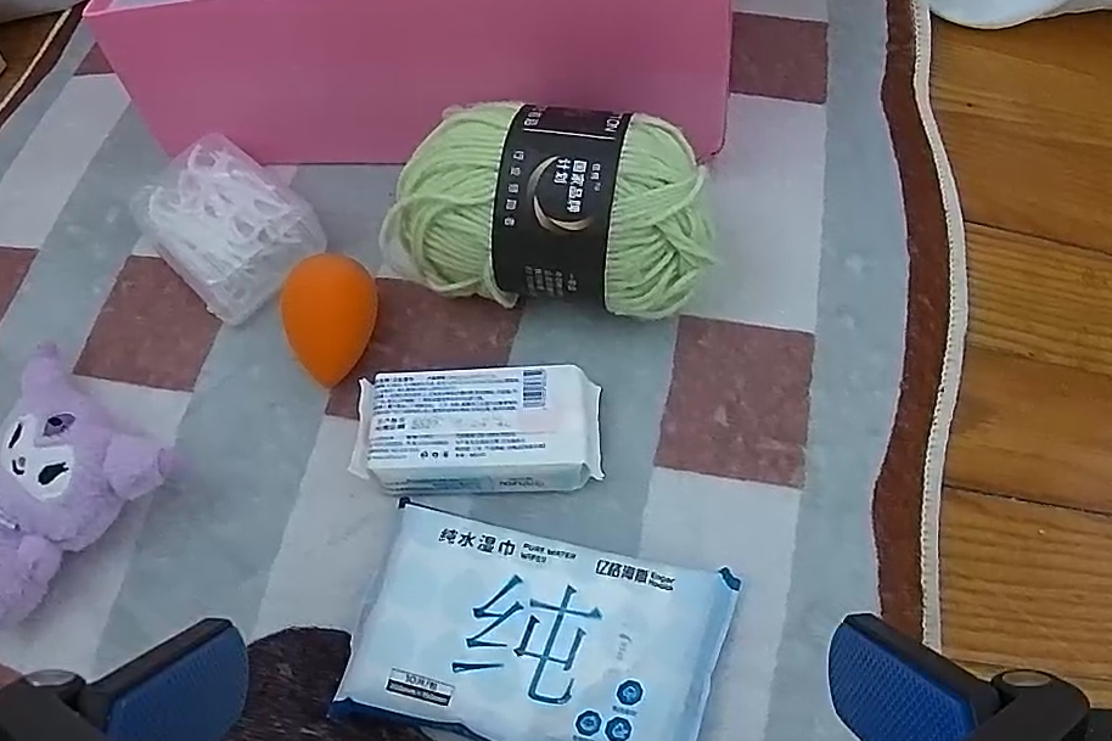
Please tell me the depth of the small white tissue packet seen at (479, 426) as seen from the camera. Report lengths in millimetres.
327
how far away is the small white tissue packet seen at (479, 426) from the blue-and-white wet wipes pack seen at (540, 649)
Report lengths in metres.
0.087
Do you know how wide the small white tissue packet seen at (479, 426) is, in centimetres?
4.6
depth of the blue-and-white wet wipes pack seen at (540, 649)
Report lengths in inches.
11.0
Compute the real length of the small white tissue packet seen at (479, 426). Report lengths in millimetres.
87
